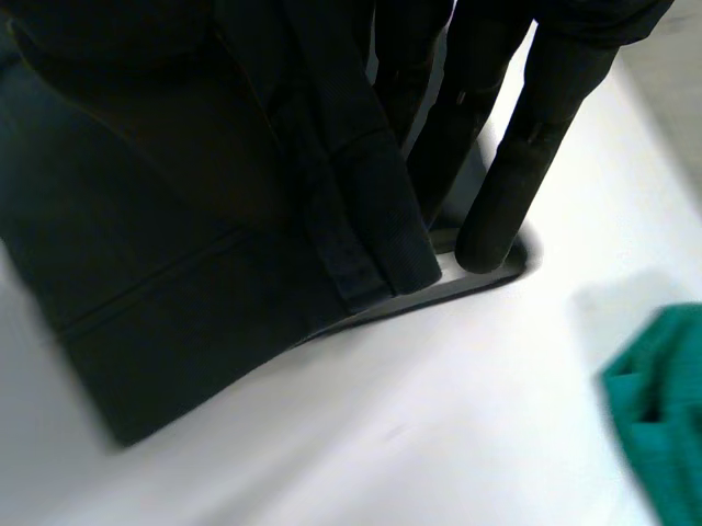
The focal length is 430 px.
How far from the camera would you say pixel [47, 432] is (cm)? Roughly is fine. Answer in JSON.
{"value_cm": 14}
Between pixel [239, 397] and pixel [87, 427], what's closest to the camera? Answer in JSON.
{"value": "pixel [87, 427]"}
Is it the case that pixel [450, 504] lies farther from the camera than pixel [658, 381]? Answer in JSON.
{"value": false}
Check: pixel [47, 401] nearer than 9 cm to camera? Answer in JSON.
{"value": false}
Estimate depth: pixel [249, 410]. In cm, please. Roughly is fine. Answer in JSON.
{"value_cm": 17}
